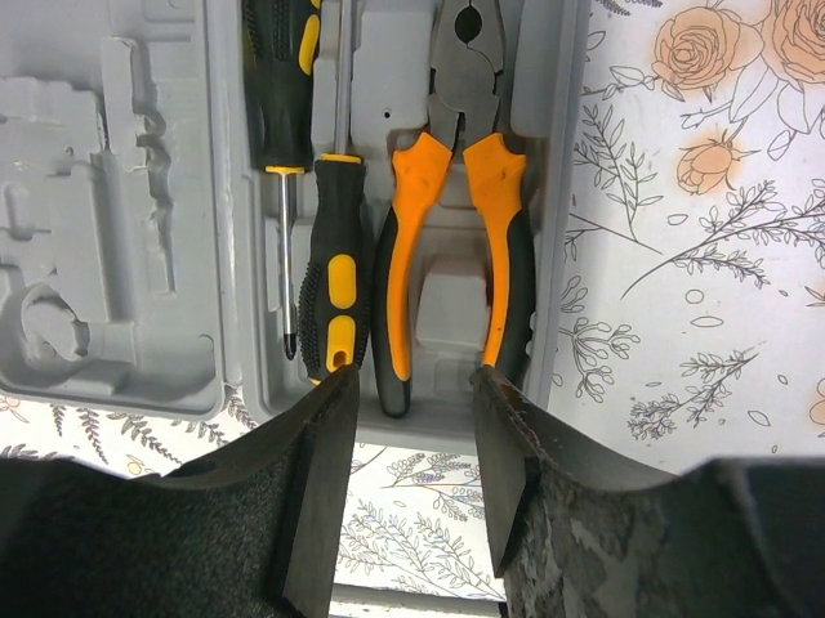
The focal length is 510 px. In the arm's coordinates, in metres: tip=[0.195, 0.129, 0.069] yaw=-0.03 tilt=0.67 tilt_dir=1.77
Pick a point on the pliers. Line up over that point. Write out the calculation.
Pliers: pixel (468, 35)
Spot straight below the gripper: (436, 339)
Gap right in the image ≈ 0.011 m
Gap up in the image ≈ 0.103 m
Image right, in the arm's axes = (cos(yaw), sin(yaw)) = (cos(-0.03), sin(-0.03)) = (1.000, -0.030)
Image up, in the arm's axes = (-sin(yaw), cos(yaw)) = (0.030, 1.000)
Move = gap right × image right + gap up × image up = 0.011 × (1.000, -0.030) + 0.103 × (0.030, 1.000) = (0.014, 0.103) m
New position = tip + move = (0.195, 0.129) + (0.014, 0.103) = (0.209, 0.232) m
Distance to move = √(0.014² + 0.103²) = 0.104 m
Lined up before moving (within 0.02 m)? 0.104 ≥ 0.02, so no
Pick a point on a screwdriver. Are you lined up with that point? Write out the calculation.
Screwdriver: pixel (281, 26)
Spot straight below the gripper: (436, 339)
Gap right in the image ≈ -0.050 m
Gap up in the image ≈ 0.109 m
Image right, in the arm's axes = (cos(yaw), sin(yaw)) = (cos(-0.03), sin(-0.03)) = (1.000, -0.030)
Image up, in the arm's axes = (-sin(yaw), cos(yaw)) = (0.030, 1.000)
Move = gap right × image right + gap up × image up = -0.050 × (1.000, -0.030) + 0.109 × (0.030, 1.000) = (-0.047, 0.111) m
New position = tip + move = (0.195, 0.129) + (-0.047, 0.111) = (0.148, 0.240) m
Distance to move = √((-0.047)² + 0.111²) = 0.121 m
Lined up (within 0.02 m)? 0.121 ≥ 0.02, so no
